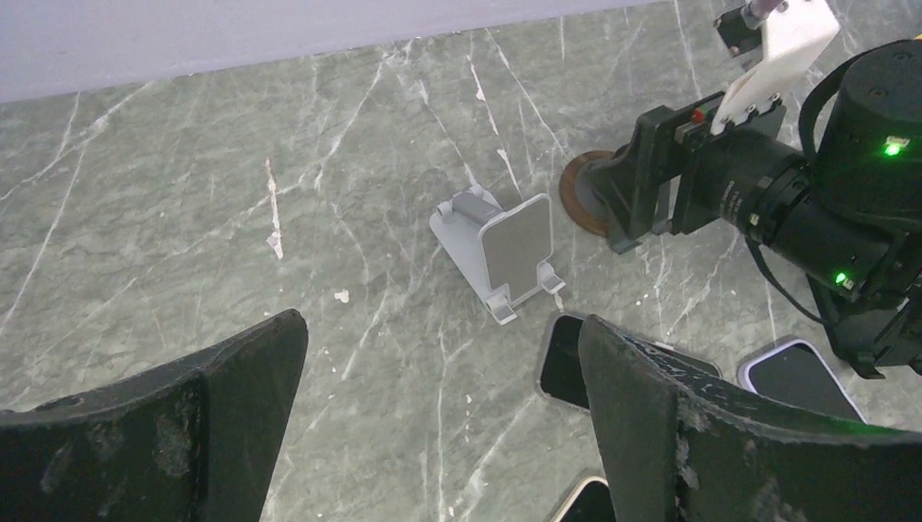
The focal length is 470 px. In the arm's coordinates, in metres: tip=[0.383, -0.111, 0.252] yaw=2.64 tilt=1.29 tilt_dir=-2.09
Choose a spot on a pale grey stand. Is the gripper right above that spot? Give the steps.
Pale grey stand: pixel (497, 241)
Spot straight below the gripper: (428, 406)
Gap right in the image: about 0.044 m
Gap up in the image: about 0.106 m
Image right, in the arm's axes = (cos(yaw), sin(yaw)) = (cos(2.64), sin(2.64)) = (-0.877, 0.481)
Image up, in the arm's axes = (-sin(yaw), cos(yaw)) = (-0.481, -0.877)
Move = gap right * image right + gap up * image up = 0.044 * (-0.877, 0.481) + 0.106 * (-0.481, -0.877) = (-0.090, -0.072) m
New position = tip + move = (0.383, -0.111) + (-0.090, -0.072) = (0.293, -0.183) m
Distance to move = sqrt((-0.090)^2 + (-0.072)^2) = 0.115 m
Lined up (within 0.02 m)? 0.115 >= 0.02, so no
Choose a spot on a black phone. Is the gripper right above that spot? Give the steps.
Black phone: pixel (561, 385)
Spot straight below the gripper: (428, 406)
Gap right in the image: about 0.107 m
Gap up in the image: about 0.017 m
Image right, in the arm's axes = (cos(yaw), sin(yaw)) = (cos(2.64), sin(2.64)) = (-0.877, 0.481)
Image up, in the arm's axes = (-sin(yaw), cos(yaw)) = (-0.481, -0.877)
Move = gap right * image right + gap up * image up = 0.107 * (-0.877, 0.481) + 0.017 * (-0.481, -0.877) = (-0.102, 0.037) m
New position = tip + move = (0.383, -0.111) + (-0.102, 0.037) = (0.281, -0.074) m
Distance to move = sqrt((-0.102)^2 + 0.037^2) = 0.109 m
Lined up (within 0.02 m)? 0.109 >= 0.02, so no
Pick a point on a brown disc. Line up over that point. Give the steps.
Brown disc: pixel (590, 223)
Spot straight below the gripper: (428, 406)
Gap right in the image: about 0.144 m
Gap up in the image: about 0.164 m
Image right, in the arm's axes = (cos(yaw), sin(yaw)) = (cos(2.64), sin(2.64)) = (-0.877, 0.481)
Image up, in the arm's axes = (-sin(yaw), cos(yaw)) = (-0.481, -0.877)
Move = gap right * image right + gap up * image up = 0.144 * (-0.877, 0.481) + 0.164 * (-0.481, -0.877) = (-0.205, -0.075) m
New position = tip + move = (0.383, -0.111) + (-0.205, -0.075) = (0.178, -0.186) m
Distance to move = sqrt((-0.205)^2 + (-0.075)^2) = 0.218 m
Lined up to begin with (within 0.02 m)? 0.218 >= 0.02, so no
